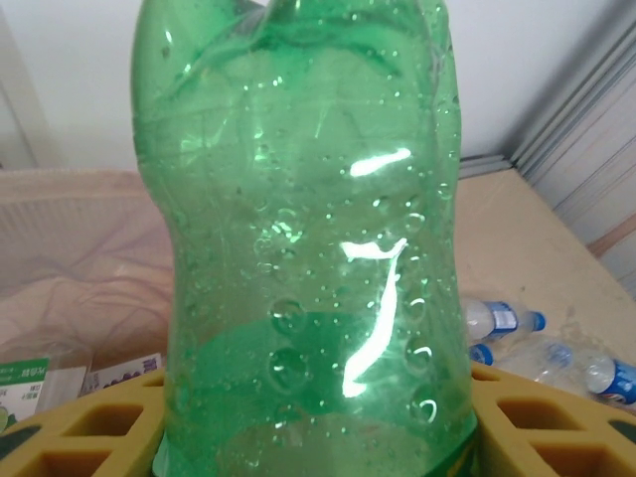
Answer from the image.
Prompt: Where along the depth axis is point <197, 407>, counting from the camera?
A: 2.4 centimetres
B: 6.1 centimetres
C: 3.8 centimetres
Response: B

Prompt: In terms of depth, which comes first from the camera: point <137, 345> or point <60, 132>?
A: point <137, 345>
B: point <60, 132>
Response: A

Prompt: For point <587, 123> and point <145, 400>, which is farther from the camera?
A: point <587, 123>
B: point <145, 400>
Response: A

